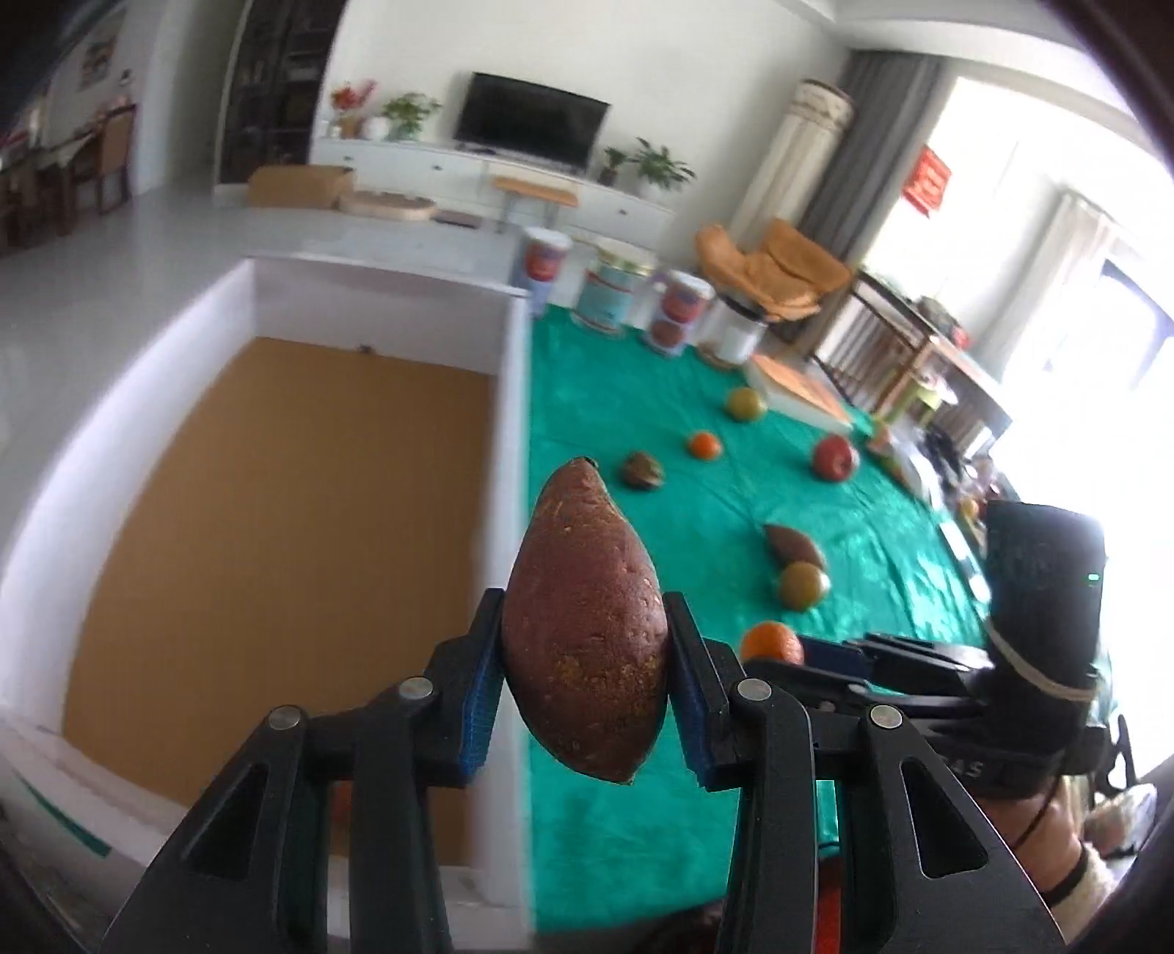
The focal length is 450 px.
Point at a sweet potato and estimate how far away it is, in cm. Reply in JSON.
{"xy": [585, 627], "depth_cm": 10.2}
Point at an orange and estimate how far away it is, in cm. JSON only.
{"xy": [772, 641], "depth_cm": 19.5}
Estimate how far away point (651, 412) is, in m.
0.540
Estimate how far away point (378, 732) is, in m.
0.071
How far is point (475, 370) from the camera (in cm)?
45.5
